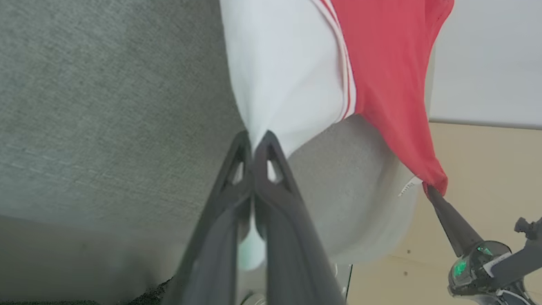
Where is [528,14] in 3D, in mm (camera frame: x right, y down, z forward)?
(602, -324, 781)

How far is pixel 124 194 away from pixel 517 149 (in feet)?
4.488

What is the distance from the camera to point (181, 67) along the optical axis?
0.155 metres

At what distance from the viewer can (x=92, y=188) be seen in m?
0.138

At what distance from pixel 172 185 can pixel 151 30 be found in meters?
0.076

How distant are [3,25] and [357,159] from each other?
32.2 centimetres

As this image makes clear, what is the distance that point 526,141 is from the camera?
1170 millimetres

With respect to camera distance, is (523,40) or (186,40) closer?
(186,40)

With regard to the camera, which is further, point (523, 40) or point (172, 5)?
point (523, 40)

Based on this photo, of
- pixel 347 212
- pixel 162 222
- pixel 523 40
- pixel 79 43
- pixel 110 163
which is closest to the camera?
pixel 79 43

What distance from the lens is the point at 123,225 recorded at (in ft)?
0.516

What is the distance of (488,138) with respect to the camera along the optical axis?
48.74 inches

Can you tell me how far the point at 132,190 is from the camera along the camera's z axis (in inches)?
6.02

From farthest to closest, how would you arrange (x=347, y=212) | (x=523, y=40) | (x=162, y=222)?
(x=523, y=40) > (x=347, y=212) > (x=162, y=222)

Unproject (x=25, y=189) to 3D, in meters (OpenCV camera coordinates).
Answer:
(-0.091, 0.014, 0.118)

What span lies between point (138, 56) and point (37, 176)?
0.061m

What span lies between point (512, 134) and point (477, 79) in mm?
297

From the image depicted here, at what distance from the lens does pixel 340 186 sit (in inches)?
13.47

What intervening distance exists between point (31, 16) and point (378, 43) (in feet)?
0.794

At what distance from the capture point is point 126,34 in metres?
0.130

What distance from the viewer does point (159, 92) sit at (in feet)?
0.488

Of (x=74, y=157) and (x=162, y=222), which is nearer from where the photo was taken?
(x=74, y=157)

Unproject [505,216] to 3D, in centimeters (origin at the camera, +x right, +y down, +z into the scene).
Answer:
(74.4, 20.3, 110.8)
